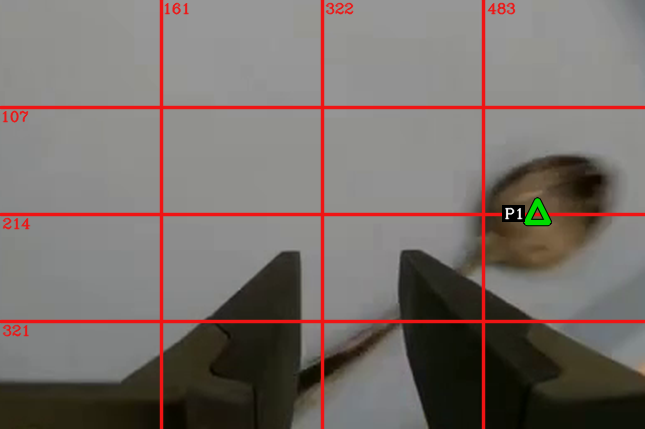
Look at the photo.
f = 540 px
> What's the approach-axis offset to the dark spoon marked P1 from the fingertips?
9.0 centimeters.
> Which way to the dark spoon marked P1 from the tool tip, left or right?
Right.
